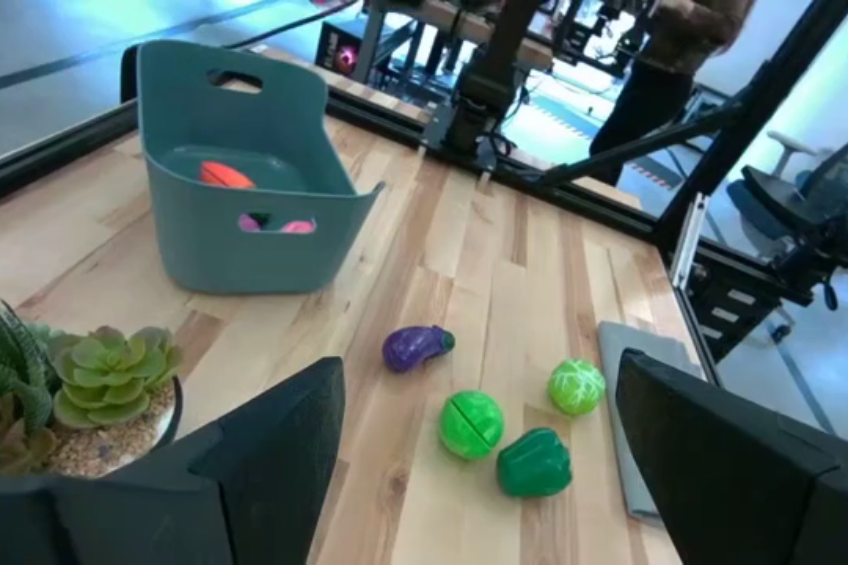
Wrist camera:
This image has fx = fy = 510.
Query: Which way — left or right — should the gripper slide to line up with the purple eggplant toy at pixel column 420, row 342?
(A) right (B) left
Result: B
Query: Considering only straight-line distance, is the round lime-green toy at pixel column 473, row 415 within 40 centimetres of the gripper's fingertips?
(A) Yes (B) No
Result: A
